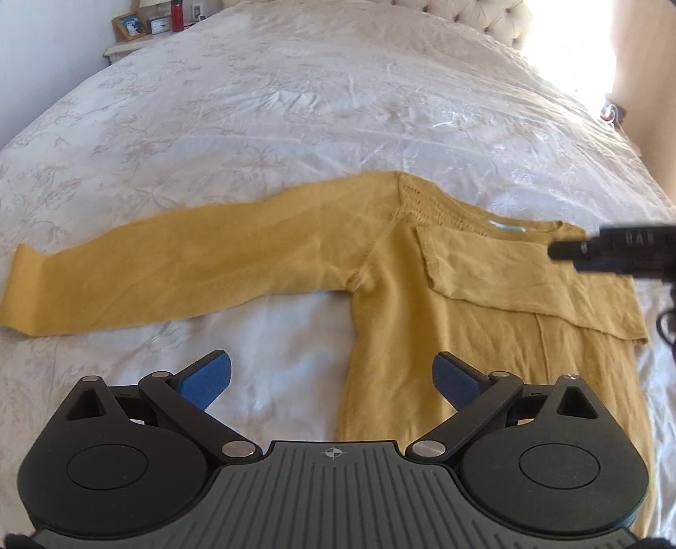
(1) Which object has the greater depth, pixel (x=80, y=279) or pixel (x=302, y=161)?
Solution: pixel (x=302, y=161)
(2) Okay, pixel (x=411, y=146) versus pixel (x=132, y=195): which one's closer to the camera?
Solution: pixel (x=132, y=195)
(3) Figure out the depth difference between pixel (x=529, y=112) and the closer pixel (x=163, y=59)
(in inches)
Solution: 5.0
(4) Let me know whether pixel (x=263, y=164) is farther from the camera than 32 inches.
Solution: Nope
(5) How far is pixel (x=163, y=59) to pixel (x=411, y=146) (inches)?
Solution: 25.7
